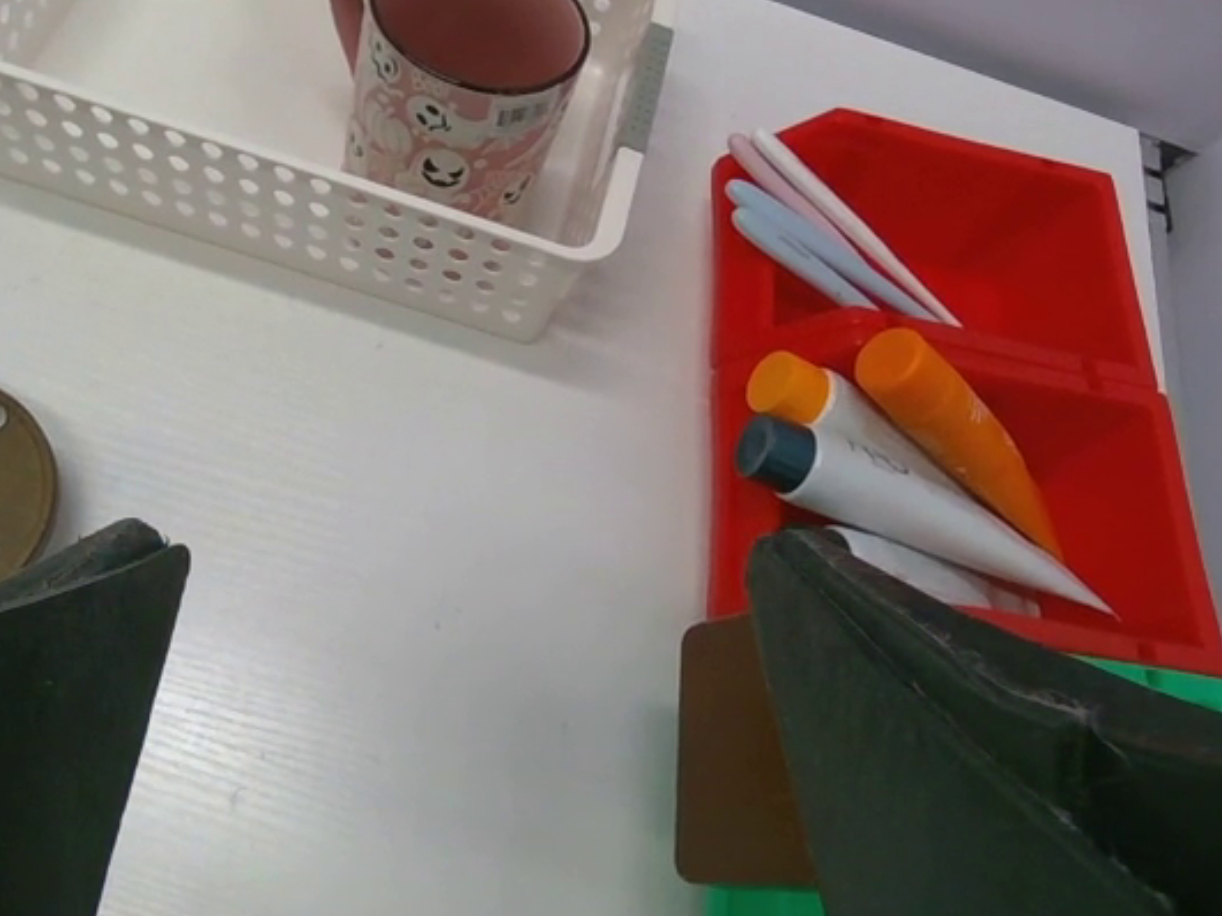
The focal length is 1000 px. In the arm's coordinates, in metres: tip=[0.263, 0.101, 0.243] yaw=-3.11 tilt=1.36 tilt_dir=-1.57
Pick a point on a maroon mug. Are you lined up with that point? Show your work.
Maroon mug: at (466, 65)
Where the gripper would land if lowered vertically: (351, 767)
Error right in the image ≈ 0.018 m
Error up in the image ≈ 0.227 m
Image right, in the arm's axes = (cos(yaw), sin(yaw)) = (cos(-3.11), sin(-3.11)) = (-1.000, -0.032)
Image up, in the arm's axes = (-sin(yaw), cos(yaw)) = (0.032, -1.000)
Move = error right × image right + error up × image up = 0.018 × (-1.000, -0.032) + 0.227 × (0.032, -1.000) = (-0.011, -0.228) m
New position = tip + move = (0.263, 0.101) + (-0.011, -0.228) = (0.252, -0.127) m
Length of the move = √((-0.011)² + (-0.228)²) = 0.228 m
Lined up (within 0.02 m)? 0.228 ≥ 0.02, so no
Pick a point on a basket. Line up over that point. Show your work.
Basket: at (203, 169)
Where the gripper would land if lowered vertically: (351, 767)
Error right in the image ≈ -0.077 m
Error up in the image ≈ 0.217 m
Image right, in the arm's axes = (cos(yaw), sin(yaw)) = (cos(-3.11), sin(-3.11)) = (-1.000, -0.032)
Image up, in the arm's axes = (-sin(yaw), cos(yaw)) = (0.032, -1.000)
Move = error right × image right + error up × image up = -0.077 × (-1.000, -0.032) + 0.217 × (0.032, -1.000) = (0.084, -0.215) m
New position = tip + move = (0.263, 0.101) + (0.084, -0.215) = (0.347, -0.114) m
Length of the move = √(0.084² + (-0.215)²) = 0.231 m
Lined up to begin with (within 0.02 m)? 0.231 ≥ 0.02, so no
